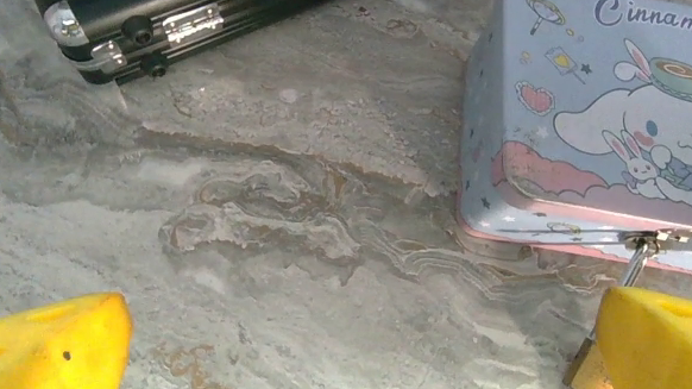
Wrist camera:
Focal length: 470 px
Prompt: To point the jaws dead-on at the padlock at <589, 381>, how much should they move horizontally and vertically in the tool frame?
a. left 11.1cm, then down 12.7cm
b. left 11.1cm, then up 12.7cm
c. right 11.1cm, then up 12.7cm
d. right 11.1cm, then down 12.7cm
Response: d

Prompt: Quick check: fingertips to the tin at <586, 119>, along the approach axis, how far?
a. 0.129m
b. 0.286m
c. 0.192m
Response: a

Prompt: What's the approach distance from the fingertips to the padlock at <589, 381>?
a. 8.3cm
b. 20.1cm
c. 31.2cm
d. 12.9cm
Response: a

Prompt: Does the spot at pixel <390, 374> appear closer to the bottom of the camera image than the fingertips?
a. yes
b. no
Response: a

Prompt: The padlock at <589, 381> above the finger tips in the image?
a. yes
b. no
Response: b

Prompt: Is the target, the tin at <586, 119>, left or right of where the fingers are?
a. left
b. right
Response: b

